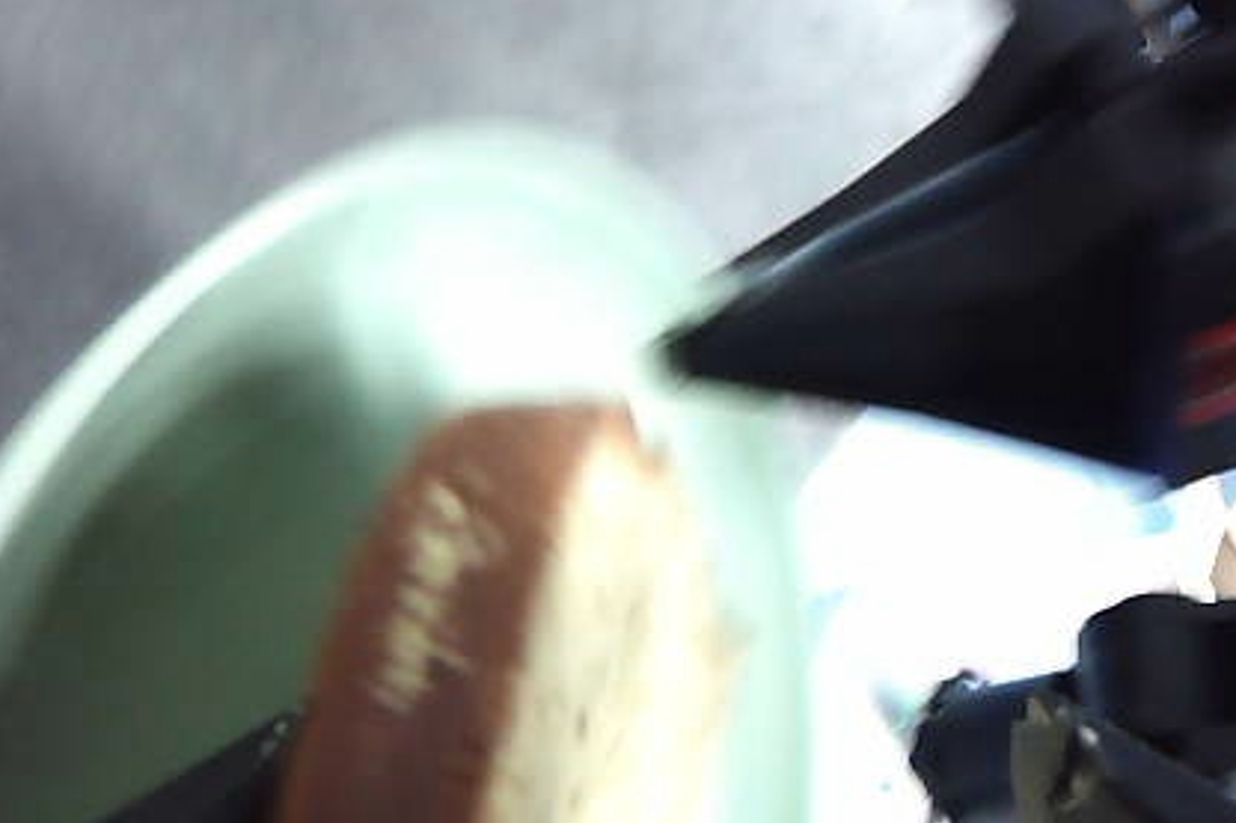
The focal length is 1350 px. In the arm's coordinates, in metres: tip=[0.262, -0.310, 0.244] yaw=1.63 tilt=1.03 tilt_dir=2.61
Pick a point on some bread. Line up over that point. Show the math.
Bread: pixel (539, 768)
Going straight down, the gripper lands at: (675, 740)
Error right in the picture ≈ -0.030 m
Error up in the picture ≈ -0.009 m
Picture right, in the arm's axes = (cos(yaw), sin(yaw)) = (cos(1.63), sin(1.63)) = (-0.059, 0.998)
Picture up, in the arm's axes = (-sin(yaw), cos(yaw)) = (-0.998, -0.059)
Move = error right × picture right + error up × picture up = -0.030 × (-0.059, 0.998) + (-0.009) × (-0.998, -0.059) = (0.011, -0.029) m
Goal = tip + move = (0.262, -0.310) + (0.011, -0.029) = (0.273, -0.339) m
Distance to move = √(0.011² + (-0.029)²) = 0.031 m
Already lined up (within 0.02 m)? 0.031 ≥ 0.02, so no
